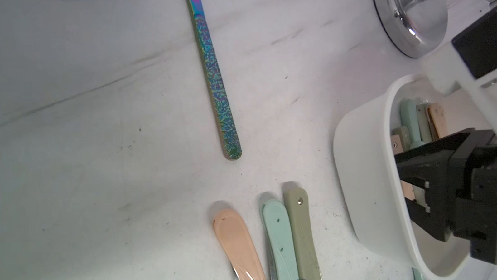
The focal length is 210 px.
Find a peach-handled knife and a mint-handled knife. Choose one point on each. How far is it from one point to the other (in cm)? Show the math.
Peach-handled knife: pixel (242, 265), depth: about 15.2 cm
Mint-handled knife: pixel (279, 251), depth: about 16.8 cm
Gap across the image: about 3.0 cm
Depth gap = 16.8 - 15.2 = 1.6 cm
Straight-line distance = sqrt(gap across the image^2 + depth gap^2) = sqrt(3.0^2 + 1.6^2) = 3.4 cm
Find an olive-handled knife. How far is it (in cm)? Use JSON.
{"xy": [303, 238], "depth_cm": 17.9}
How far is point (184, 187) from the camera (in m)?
0.15
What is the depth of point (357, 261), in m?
0.22
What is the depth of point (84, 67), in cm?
12.6
